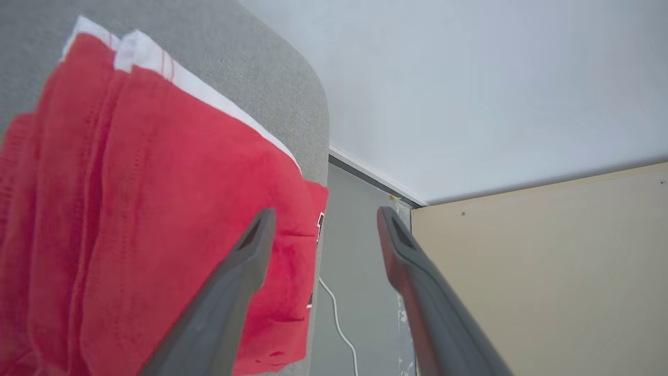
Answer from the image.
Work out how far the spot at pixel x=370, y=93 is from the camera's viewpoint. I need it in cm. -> It's roughly 51.6 centimeters from the lens.
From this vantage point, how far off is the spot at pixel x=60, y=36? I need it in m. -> 0.145 meters, roughly.
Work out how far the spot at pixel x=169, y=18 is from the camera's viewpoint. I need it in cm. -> 20.3 centimeters or so.
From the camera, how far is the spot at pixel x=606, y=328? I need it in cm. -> 56.1 centimeters from the camera.
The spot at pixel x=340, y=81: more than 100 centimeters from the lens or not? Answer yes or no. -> No
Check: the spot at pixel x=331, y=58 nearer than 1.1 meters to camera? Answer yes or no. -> Yes
